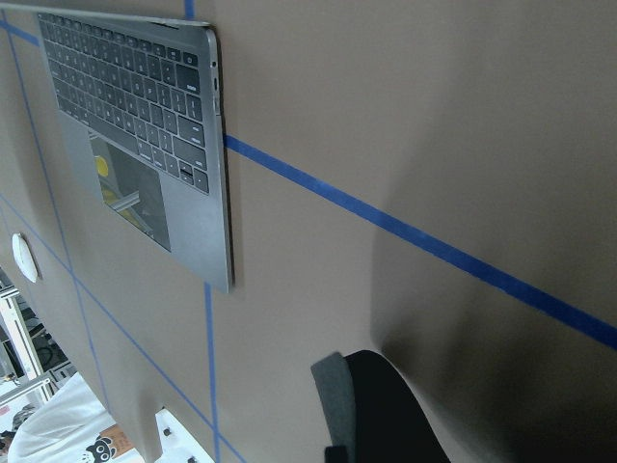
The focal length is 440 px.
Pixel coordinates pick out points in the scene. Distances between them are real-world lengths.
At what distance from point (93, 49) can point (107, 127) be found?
7.1 centimetres

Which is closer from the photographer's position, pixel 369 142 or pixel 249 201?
pixel 369 142

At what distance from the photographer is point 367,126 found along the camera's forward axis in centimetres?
22.6

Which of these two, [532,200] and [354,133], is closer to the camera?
[532,200]

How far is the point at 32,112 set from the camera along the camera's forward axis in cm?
59.2

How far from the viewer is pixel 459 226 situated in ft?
0.688

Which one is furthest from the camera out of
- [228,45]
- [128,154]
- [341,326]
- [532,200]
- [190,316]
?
[190,316]

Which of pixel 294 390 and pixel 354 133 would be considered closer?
pixel 354 133

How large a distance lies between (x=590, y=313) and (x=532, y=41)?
0.110 meters

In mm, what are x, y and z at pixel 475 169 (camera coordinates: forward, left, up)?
(194, -73, 27)

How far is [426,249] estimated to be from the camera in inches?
8.95

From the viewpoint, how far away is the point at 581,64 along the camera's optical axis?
0.505ft

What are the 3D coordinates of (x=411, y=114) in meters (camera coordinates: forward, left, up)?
(0.207, -0.048, 0.054)

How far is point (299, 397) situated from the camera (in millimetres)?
375

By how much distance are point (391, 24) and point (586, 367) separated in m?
0.172

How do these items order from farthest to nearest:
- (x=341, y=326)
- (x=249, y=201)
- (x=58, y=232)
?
(x=58, y=232) > (x=249, y=201) > (x=341, y=326)

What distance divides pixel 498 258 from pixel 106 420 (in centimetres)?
121.4

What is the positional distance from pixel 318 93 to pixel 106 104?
0.851ft

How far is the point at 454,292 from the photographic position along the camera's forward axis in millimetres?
225

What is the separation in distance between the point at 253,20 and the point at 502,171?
0.162m

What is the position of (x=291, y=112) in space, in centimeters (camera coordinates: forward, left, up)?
(25.9, 1.0, 6.9)

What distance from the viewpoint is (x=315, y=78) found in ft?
0.780

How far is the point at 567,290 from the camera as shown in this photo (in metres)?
0.185
